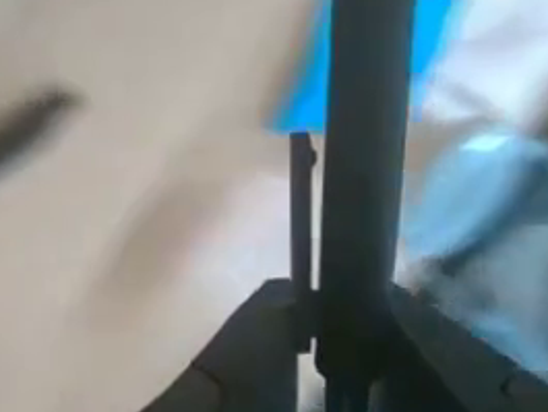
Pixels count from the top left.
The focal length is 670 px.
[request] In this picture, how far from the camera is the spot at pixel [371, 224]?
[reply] 8.7 centimetres
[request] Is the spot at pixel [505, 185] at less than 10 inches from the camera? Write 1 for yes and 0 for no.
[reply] 0
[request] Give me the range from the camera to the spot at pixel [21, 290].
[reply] 26.5 centimetres
